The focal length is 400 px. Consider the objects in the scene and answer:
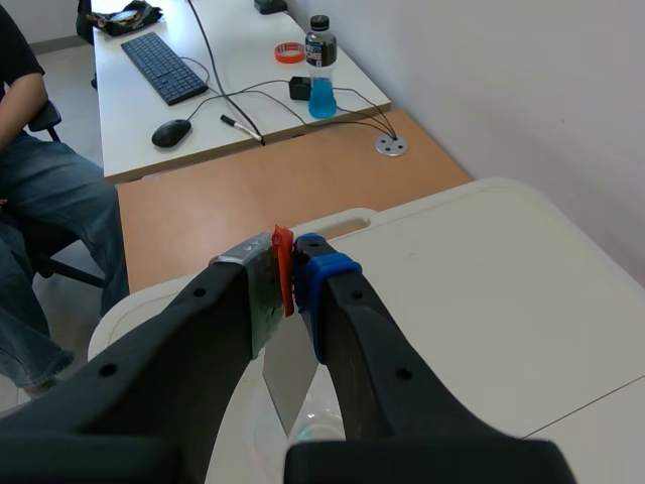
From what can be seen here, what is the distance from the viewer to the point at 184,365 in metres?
0.076

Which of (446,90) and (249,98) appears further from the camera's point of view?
(249,98)

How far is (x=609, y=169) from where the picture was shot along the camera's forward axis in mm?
547

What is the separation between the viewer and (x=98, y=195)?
1.107 metres

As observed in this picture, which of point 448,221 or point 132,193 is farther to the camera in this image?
point 132,193

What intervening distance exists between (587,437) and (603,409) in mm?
31

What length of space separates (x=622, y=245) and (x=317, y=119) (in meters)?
0.669

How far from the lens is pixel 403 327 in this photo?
0.388m

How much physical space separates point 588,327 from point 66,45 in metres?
3.373

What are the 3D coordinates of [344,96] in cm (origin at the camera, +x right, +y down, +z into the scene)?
(4.1, -37.0, 101.6)

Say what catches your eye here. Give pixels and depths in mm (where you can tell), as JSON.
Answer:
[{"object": "bottle", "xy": [320, 71], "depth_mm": 891}, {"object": "orange handle", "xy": [283, 270], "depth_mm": 122}, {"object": "plate", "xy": [291, 372]}, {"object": "seated person", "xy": [45, 203], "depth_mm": 1075}, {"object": "keyboard", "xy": [162, 67], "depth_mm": 1103}]

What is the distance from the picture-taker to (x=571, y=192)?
24.31 inches

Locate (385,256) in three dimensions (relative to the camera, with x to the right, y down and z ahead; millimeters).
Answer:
(64, 19, 441)

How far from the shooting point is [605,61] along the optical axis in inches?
19.81

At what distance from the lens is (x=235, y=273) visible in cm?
9.8

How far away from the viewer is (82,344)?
135.0cm

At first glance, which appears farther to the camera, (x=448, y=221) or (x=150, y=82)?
(x=150, y=82)

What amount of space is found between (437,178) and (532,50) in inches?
11.80
